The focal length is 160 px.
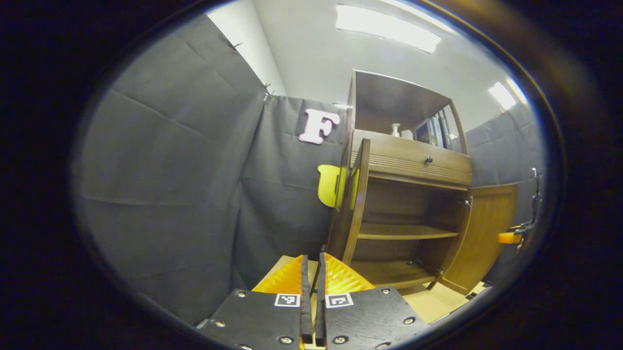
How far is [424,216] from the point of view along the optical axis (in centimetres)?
75.6

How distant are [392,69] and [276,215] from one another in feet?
7.55

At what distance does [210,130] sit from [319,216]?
0.85m

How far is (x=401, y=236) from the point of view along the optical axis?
1.446 feet

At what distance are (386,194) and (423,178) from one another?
14.70 inches

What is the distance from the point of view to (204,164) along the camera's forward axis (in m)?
0.61

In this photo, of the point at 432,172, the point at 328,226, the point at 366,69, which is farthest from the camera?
the point at 366,69

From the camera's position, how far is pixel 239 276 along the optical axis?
0.76m

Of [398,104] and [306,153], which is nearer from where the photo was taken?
[398,104]

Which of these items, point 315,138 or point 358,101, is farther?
point 315,138

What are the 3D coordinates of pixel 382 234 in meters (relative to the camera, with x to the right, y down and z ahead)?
(0.249, 0.230, 0.462)

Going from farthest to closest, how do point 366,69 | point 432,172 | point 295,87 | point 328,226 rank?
point 295,87, point 366,69, point 328,226, point 432,172

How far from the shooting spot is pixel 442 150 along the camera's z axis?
461 mm

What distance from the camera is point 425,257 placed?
59.1 centimetres

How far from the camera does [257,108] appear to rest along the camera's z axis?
1039 mm

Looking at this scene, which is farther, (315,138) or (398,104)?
(315,138)

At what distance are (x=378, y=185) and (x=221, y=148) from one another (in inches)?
35.33

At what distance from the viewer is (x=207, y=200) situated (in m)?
0.62

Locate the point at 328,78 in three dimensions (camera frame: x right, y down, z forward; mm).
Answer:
(258, -1577, 1807)

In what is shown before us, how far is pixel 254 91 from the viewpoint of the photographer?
96.3cm

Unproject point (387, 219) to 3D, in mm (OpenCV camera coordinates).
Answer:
(443, 284, 786)

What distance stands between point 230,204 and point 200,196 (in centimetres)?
21.9

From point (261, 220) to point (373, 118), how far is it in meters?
1.02
